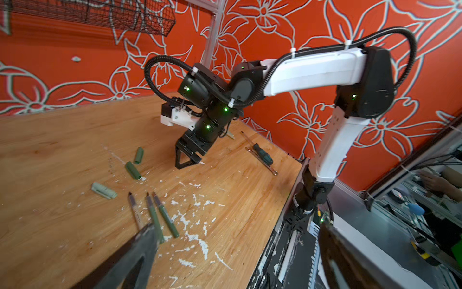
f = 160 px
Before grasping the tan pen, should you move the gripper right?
no
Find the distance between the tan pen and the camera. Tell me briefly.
About 35.7 centimeters from the camera.
